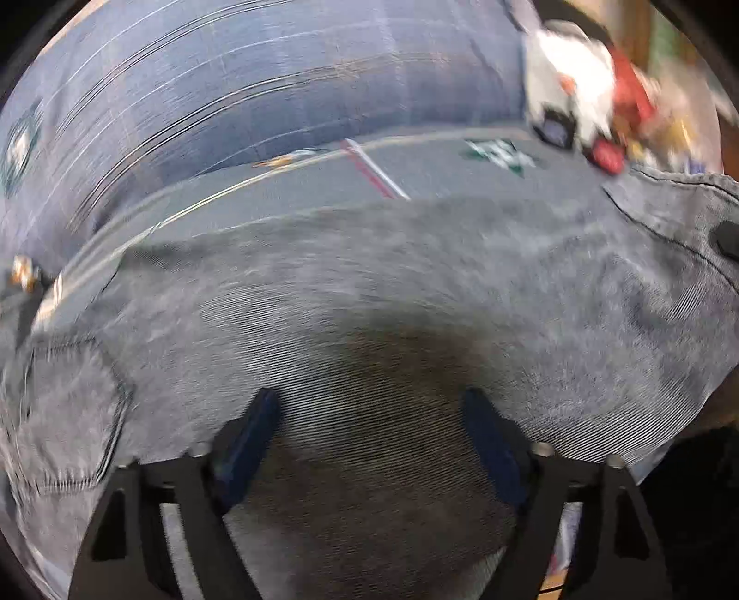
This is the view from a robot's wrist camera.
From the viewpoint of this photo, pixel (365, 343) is 12cm away.
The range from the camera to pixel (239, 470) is 7cm.
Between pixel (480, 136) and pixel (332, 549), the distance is 43cm.
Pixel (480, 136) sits 30cm from the camera.
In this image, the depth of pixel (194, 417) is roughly 10cm.
